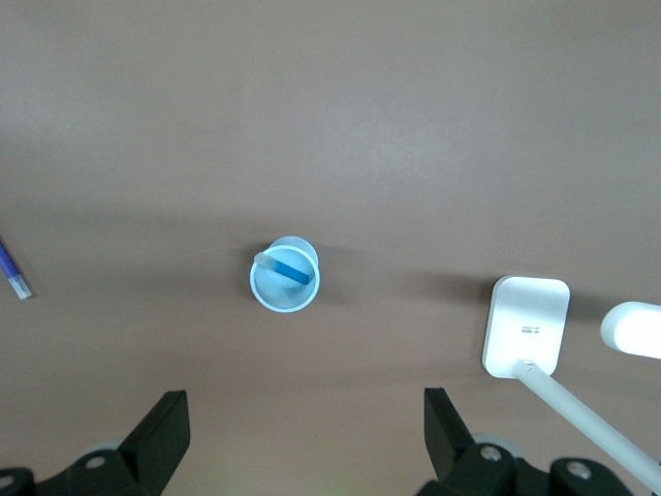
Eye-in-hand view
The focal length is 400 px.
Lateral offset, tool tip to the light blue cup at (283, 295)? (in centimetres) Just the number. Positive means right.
-5.6
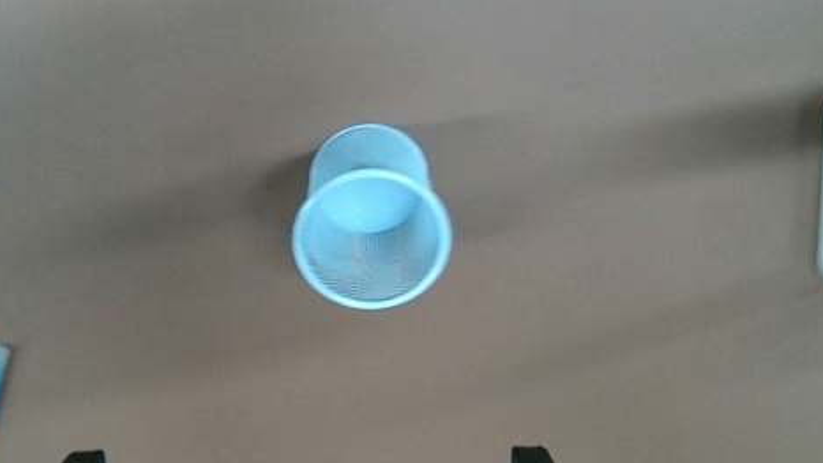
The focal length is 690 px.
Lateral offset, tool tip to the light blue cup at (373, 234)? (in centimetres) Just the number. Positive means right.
2.6
